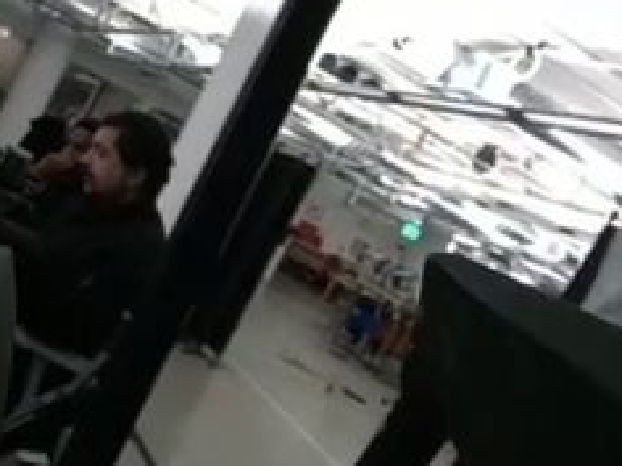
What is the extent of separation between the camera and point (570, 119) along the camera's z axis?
16.077ft

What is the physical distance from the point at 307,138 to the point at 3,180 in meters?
3.322

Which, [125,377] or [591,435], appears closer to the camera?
[591,435]

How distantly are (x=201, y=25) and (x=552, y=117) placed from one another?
6.903 feet

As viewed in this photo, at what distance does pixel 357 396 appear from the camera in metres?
5.195

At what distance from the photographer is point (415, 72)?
17.450 feet

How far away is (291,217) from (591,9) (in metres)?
1.975

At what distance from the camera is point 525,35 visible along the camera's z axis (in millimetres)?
4700

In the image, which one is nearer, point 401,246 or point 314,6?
point 314,6

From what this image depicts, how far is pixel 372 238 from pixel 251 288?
803mm

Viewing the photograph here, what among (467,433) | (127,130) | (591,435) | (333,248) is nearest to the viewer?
(591,435)

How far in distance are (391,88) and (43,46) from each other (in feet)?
7.034

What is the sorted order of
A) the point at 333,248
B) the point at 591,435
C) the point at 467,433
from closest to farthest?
the point at 591,435
the point at 467,433
the point at 333,248

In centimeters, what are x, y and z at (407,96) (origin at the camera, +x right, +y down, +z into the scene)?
(55.8, -83.5, 530.8)

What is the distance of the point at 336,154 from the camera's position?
5325 millimetres

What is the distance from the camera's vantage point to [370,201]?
210.68 inches

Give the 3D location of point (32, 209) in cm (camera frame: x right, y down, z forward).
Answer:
(-70.6, -5.7, 209.5)

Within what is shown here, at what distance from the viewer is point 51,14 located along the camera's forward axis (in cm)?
498.3

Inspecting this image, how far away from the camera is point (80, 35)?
16.551ft

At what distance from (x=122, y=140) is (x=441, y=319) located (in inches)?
79.44

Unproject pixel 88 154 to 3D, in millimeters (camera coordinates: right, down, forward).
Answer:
(-554, -195, 2065)

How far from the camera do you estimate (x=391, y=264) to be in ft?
17.599

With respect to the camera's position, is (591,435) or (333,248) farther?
(333,248)
